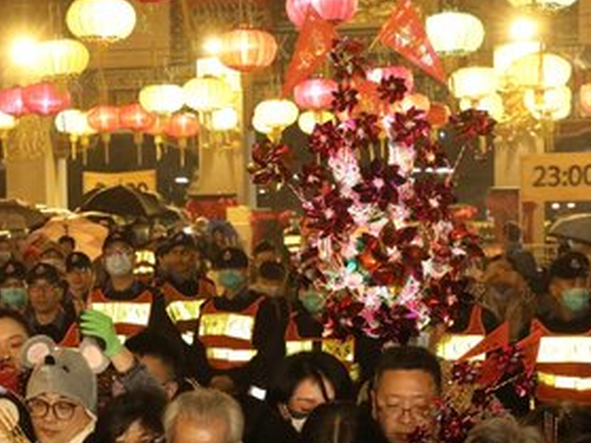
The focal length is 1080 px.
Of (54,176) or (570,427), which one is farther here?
(54,176)

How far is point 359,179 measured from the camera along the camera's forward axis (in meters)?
4.08

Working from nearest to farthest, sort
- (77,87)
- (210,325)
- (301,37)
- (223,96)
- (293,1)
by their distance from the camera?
(301,37), (210,325), (293,1), (223,96), (77,87)

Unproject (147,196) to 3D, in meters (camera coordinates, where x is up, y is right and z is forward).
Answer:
(0.43, -2.51, 18.15)

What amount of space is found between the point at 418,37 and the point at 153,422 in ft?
7.85

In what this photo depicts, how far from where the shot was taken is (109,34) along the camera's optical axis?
1212cm

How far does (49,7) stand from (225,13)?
3425 millimetres

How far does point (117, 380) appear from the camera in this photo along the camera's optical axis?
15.7 feet

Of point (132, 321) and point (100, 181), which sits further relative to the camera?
point (100, 181)

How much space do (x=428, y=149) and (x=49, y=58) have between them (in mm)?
11602

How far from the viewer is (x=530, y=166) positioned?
1243cm

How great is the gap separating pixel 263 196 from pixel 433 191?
2878 centimetres

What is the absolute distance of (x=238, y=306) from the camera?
736cm

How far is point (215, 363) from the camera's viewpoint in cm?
731

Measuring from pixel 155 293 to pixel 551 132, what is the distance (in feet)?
36.3

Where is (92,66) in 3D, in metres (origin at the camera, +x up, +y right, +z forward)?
(2.88, -3.79, 20.00)

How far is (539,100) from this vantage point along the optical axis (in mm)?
11347

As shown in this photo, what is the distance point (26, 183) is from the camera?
20.6m

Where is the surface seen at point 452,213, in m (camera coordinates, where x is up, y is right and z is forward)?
(0.03, 0.61, 4.33)

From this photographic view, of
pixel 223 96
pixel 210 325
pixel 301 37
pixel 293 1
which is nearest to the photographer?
pixel 301 37

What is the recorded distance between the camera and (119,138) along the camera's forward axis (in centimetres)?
2964

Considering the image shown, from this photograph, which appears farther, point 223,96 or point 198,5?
point 198,5

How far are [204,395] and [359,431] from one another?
1.68 ft
